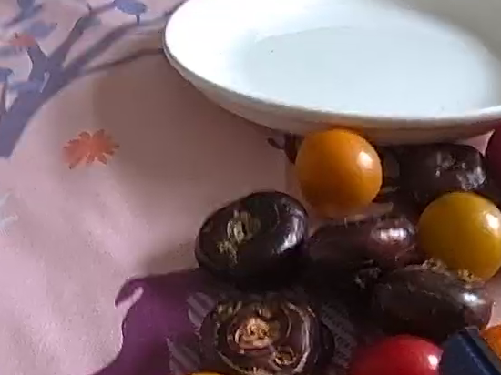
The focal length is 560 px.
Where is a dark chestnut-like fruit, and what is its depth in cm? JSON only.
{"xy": [270, 342], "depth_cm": 17.2}
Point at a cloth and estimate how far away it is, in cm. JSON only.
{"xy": [12, 174], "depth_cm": 29.6}
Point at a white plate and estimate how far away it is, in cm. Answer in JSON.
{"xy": [401, 55], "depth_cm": 34.8}
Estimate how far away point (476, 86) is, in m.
0.304
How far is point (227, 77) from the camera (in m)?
0.338
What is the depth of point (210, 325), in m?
0.180
